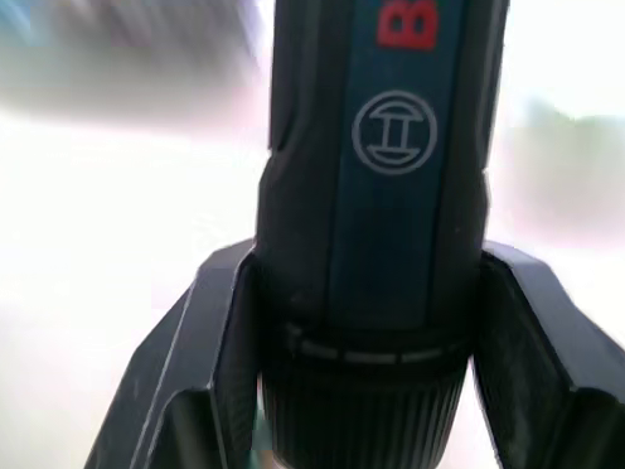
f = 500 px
Question: How far does the camera sit from the spot at (289, 458)?
A: 90 mm
B: 132 mm
Answer: A

Question: Next, the distance between the spot at (175, 400) and the spot at (408, 162).
A: 42 mm
B: 80 mm
Answer: A

Question: Find the distance between the spot at (402, 364) and the camera.
A: 144 mm
B: 40 mm
C: 76 mm
Answer: C

